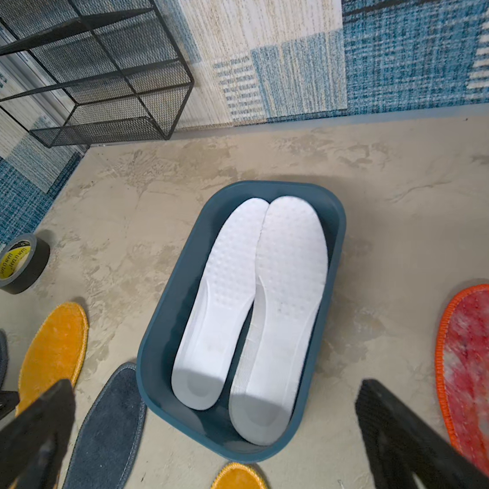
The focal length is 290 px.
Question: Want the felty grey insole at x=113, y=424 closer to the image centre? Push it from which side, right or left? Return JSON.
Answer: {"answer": "left"}

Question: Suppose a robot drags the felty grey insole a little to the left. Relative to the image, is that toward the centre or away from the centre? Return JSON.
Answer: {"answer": "away from the centre"}

